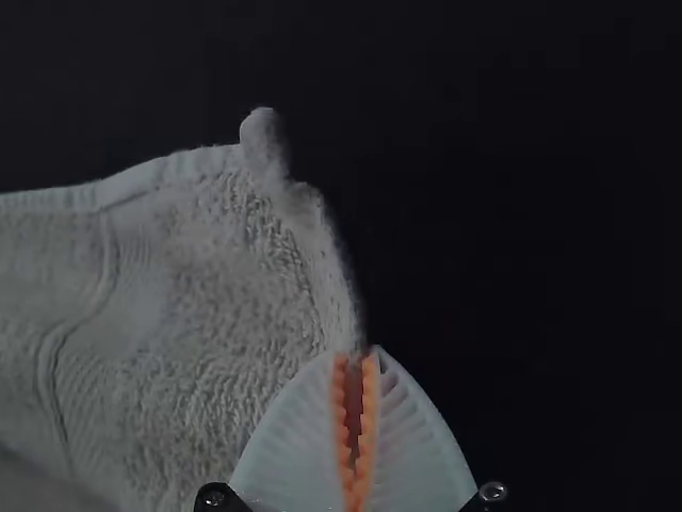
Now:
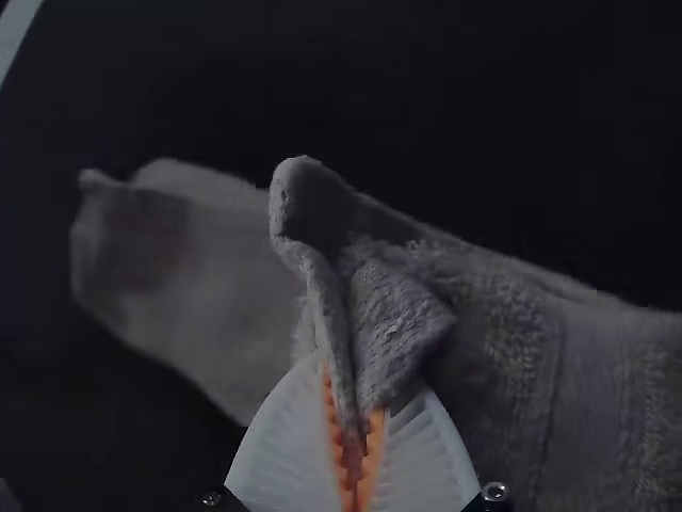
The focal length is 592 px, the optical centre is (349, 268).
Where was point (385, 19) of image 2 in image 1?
out of view
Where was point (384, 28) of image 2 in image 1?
out of view
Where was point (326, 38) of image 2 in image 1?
out of view
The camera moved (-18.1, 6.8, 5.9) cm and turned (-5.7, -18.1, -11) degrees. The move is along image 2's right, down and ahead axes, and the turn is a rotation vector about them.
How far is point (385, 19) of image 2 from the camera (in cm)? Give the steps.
In image 1: out of view, so can't triangulate
Depth ~ 26.9 cm
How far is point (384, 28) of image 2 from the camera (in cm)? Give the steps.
In image 1: out of view, so can't triangulate
Depth ~ 26.7 cm
